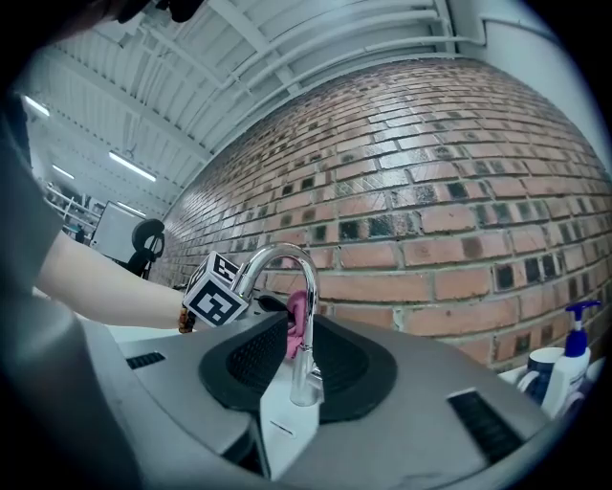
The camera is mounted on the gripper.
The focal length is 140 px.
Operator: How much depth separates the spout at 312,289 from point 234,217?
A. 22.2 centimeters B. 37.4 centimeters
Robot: B
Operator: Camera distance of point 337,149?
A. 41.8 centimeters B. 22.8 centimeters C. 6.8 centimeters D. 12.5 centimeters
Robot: A
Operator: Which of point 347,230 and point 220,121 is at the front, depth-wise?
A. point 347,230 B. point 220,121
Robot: A
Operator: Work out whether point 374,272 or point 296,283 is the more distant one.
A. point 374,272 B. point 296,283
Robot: B
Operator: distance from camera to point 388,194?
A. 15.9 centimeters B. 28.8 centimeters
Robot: B
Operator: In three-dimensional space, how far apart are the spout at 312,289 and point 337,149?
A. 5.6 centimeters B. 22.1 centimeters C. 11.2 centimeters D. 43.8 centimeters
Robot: D
